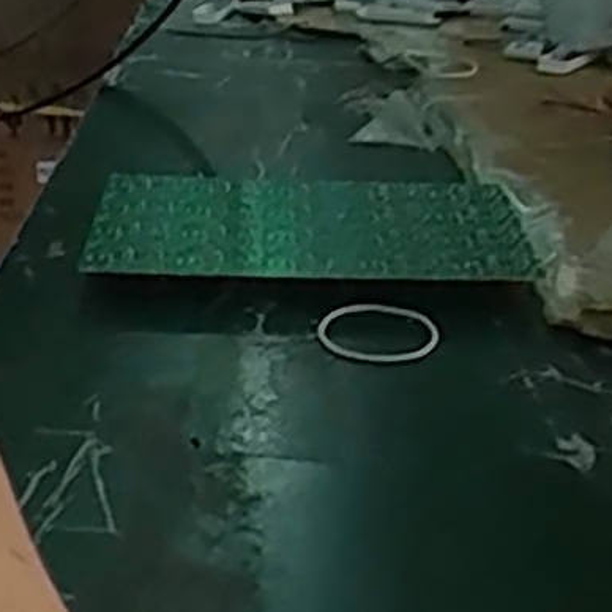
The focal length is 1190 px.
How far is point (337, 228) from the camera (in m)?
0.504
